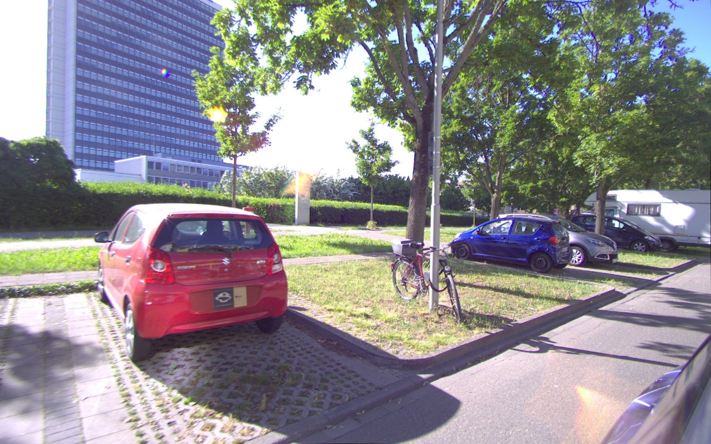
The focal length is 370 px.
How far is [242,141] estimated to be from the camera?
1379 cm

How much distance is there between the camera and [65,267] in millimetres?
6758

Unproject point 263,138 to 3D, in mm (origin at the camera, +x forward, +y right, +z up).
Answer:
(15352, -3638, 3165)

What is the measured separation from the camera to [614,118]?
12.8 meters

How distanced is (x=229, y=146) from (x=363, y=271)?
956 centimetres

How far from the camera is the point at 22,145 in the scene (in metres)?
13.3

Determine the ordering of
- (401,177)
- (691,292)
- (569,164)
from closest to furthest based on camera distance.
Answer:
(691,292) < (569,164) < (401,177)

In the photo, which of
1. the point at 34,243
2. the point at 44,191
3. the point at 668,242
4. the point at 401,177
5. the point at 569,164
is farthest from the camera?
the point at 401,177

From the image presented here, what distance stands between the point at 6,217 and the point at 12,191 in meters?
1.14

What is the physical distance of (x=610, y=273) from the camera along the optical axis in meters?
9.95

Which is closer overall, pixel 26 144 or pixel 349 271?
pixel 349 271

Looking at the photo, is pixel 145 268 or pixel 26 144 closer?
pixel 145 268

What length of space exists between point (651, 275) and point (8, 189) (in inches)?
776

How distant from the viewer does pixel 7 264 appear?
6480 millimetres

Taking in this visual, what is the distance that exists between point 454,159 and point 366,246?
1696 cm

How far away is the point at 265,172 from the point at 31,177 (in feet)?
111

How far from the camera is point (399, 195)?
62.9 metres

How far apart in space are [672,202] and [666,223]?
1.02m

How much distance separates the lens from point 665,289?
26.7 feet

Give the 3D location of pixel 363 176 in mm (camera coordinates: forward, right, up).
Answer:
(22826, 797, 2450)

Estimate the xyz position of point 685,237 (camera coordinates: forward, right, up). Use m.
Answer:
(17.38, 15.82, -0.89)

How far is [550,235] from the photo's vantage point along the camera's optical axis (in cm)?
982

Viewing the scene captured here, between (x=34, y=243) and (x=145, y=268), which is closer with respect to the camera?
(x=145, y=268)
